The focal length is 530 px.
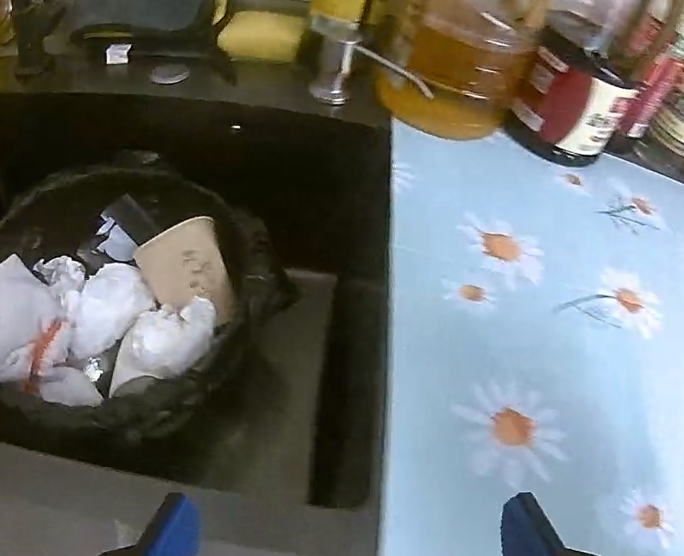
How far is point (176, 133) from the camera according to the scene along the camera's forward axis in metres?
0.436

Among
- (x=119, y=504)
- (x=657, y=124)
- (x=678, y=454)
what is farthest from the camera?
(x=657, y=124)

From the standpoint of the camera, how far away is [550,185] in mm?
418

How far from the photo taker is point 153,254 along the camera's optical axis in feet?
1.297

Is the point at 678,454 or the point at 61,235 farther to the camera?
the point at 61,235

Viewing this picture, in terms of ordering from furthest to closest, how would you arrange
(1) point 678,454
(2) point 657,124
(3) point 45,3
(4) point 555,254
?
(2) point 657,124 → (3) point 45,3 → (4) point 555,254 → (1) point 678,454

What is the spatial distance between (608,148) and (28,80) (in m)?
0.558

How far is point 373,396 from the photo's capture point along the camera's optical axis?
0.277 m

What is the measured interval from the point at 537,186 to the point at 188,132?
294 mm

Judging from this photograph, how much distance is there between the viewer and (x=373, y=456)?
0.826ft

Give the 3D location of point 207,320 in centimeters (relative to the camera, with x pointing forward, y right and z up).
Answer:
(36.4, -9.4, -2.8)

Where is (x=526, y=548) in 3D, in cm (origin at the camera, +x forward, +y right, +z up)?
(9.0, 3.7, -5.2)

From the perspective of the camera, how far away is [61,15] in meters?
0.423

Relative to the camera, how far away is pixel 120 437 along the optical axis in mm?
284

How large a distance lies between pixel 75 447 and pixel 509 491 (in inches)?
9.70

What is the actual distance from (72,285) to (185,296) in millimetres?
96

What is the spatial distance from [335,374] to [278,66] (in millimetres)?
286

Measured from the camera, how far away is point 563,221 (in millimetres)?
392

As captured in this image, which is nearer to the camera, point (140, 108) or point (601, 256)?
point (601, 256)

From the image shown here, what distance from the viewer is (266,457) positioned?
420mm

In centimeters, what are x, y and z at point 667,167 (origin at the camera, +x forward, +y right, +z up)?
(47.6, 33.5, 12.9)

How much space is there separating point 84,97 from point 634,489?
19.95 inches
